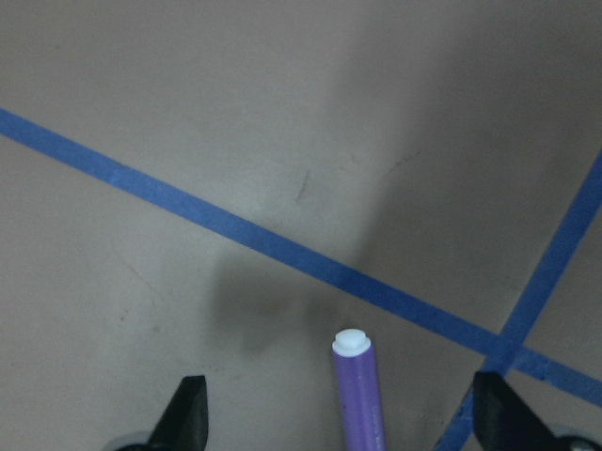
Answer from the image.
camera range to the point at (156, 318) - 18.4cm.
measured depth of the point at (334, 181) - 16.9cm.
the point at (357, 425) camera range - 17.6cm.
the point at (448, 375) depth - 17.9cm.
